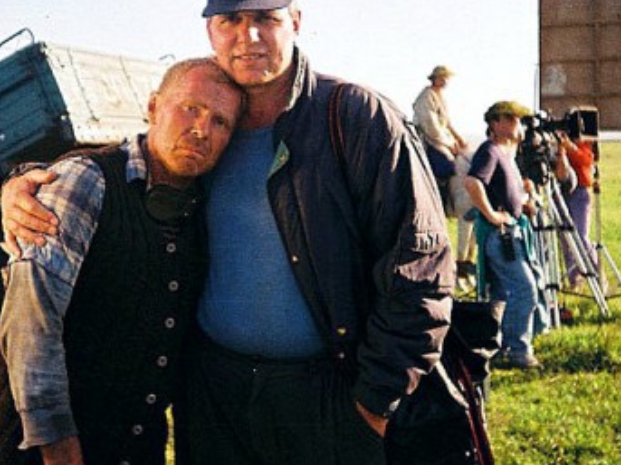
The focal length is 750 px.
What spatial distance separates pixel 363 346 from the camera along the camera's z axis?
86.2 inches

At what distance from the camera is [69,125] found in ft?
21.8

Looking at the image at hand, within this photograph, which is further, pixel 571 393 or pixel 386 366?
pixel 571 393

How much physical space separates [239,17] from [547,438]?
154 inches

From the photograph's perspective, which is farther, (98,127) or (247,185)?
(98,127)

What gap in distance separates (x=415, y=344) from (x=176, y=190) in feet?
2.59

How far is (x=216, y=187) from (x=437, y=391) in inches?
35.6

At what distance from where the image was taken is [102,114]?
7303 mm

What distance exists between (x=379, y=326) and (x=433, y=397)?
1.18ft

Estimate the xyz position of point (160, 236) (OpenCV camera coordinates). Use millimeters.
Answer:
(-431, 11, 2129)

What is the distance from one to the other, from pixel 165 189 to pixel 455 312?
103 centimetres

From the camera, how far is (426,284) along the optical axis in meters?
2.14

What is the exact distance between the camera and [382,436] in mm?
2292

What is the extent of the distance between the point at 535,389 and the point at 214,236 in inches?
176

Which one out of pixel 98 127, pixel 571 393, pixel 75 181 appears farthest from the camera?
pixel 98 127

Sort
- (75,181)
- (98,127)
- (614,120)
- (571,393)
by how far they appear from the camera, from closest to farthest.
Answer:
(75,181), (571,393), (98,127), (614,120)

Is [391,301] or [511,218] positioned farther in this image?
[511,218]

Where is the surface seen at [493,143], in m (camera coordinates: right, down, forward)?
(1.47, -0.73, 6.38)

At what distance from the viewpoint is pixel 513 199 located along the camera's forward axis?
254 inches

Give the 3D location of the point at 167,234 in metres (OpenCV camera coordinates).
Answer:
(-0.41, 0.01, 2.14)

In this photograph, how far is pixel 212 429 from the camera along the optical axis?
7.69 feet

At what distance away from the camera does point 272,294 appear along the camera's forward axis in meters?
2.23

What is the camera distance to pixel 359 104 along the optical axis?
2237 millimetres
